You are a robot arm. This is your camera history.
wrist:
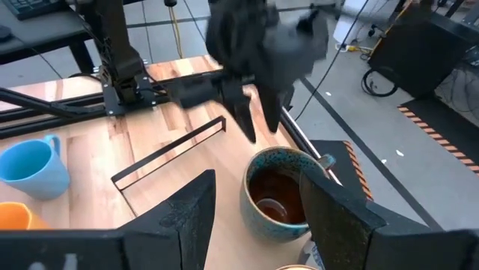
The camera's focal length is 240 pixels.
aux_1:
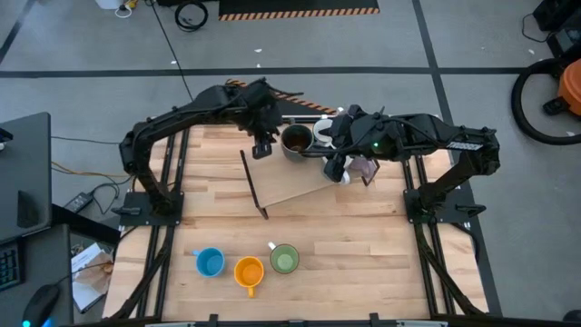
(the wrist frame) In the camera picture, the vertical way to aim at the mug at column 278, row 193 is down.
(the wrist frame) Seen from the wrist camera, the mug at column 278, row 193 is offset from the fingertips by 5 cm to the right.
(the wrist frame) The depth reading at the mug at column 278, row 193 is 34 cm.
